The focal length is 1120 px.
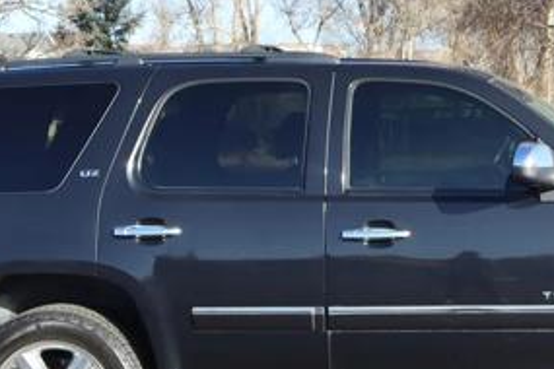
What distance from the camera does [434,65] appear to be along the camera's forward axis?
209 inches

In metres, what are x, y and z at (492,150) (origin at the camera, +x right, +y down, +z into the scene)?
(0.98, -0.15, 5.05)

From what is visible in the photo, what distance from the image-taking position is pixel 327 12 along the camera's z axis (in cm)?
4324

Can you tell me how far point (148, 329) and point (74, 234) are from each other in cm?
54

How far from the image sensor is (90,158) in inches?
208

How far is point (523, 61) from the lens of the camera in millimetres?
19818

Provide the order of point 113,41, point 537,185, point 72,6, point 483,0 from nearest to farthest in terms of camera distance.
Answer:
point 537,185 → point 483,0 → point 72,6 → point 113,41

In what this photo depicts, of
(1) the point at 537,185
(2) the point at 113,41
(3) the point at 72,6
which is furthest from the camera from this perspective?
(2) the point at 113,41

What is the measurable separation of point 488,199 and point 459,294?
1.44 ft

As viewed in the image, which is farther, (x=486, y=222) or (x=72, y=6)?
(x=72, y=6)

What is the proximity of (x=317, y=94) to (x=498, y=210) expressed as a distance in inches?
39.8

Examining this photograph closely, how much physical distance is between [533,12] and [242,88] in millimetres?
14231

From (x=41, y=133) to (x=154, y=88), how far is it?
0.57 meters

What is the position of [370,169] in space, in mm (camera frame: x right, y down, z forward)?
(422, -66, 5072)

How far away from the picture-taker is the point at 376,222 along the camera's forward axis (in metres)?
4.94

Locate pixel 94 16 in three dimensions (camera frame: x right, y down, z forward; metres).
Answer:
(-7.39, -6.84, 46.30)

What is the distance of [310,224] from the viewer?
4.99 metres

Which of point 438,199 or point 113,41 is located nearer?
point 438,199

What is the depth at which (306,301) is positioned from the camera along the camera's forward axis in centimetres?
497

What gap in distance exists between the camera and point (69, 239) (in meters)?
5.16

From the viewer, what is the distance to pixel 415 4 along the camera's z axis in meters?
33.8

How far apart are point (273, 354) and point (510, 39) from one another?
596 inches

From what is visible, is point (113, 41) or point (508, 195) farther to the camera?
point (113, 41)
